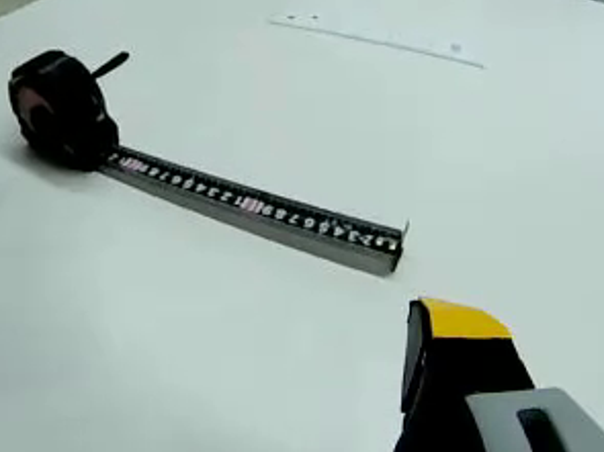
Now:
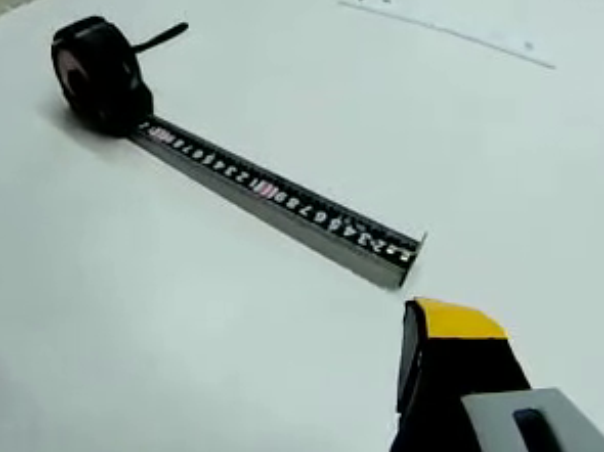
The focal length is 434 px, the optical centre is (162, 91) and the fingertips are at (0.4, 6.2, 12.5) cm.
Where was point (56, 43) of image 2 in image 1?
[15, 81]
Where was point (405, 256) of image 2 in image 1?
[393, 244]
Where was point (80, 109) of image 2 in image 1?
[41, 146]
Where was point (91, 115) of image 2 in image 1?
[54, 151]
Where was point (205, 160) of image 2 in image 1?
[185, 184]
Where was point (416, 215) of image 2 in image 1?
[396, 209]
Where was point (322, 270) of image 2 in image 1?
[316, 271]
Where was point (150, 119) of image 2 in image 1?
[118, 150]
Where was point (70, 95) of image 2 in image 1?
[30, 132]
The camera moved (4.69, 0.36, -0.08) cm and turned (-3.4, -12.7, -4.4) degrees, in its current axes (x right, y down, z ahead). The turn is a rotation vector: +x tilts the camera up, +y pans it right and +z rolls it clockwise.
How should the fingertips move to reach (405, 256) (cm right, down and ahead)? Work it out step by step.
Match in image 1: (393, 244)
Lens distortion: significant, but it mostly cancels in the depth
With the camera's turn undone = (393, 244) rotated by (3.4, 12.7, 4.4) degrees = (514, 261)
Disparity in x = 514 - 405 = 109 px
Pixels from centre = 514 - 162 = 352 px
Depth = (focal length * move right - pixels from centre * move ahead) / disparity = (434 * 4.69 - 352 * (-0.08)) / 109 = (2035.46 - (-28.16)) / 109 = 2063.62 / 109 = 18.9 cm
Right of the camera ≈ 12.7 cm
Down from the camera ≈ 8.6 cm
From the fingertips = (right, down, depth) - fingertips = (12.7, 8.6, 18.9) - (0.4, 6.2, 12.5) = (12.3, 2.4, 6.4) cm
Is that point where the fingertips would close? no
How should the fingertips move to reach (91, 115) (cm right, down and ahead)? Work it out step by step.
Match in image 1: (54, 151)
Lens distortion: small
With the camera's turn undone = (54, 151) rotated by (3.4, 12.7, 4.4) degrees = (149, 119)
Disparity in x = 149 - 91 = 58 px
Pixels from centre = 149 - 162 = -13 px
Depth = (focal length * move right - pixels from centre * move ahead) / disparity = (434 * 4.69 - (-13) * (-0.08)) / 58 = (2035.46 - 1.04) / 58 = 2034.42 / 58 = 35.1 cm
Right of the camera = (x - centre x) * depth / focal length = (91 - 162) * 35.1 / 434 = -5.7 cm
Down from the camera = (y - centre y) * depth / focal length = (115 - 91) * 35.1 / 434 = 1.9 cm
From the fingertips = (right, down, depth) - fingertips = (-5.7, 1.9, 35.1) - (0.4, 6.2, 12.5) = (-6.1, -4.3, 22.6) cm
Is that point where the fingertips would close? no
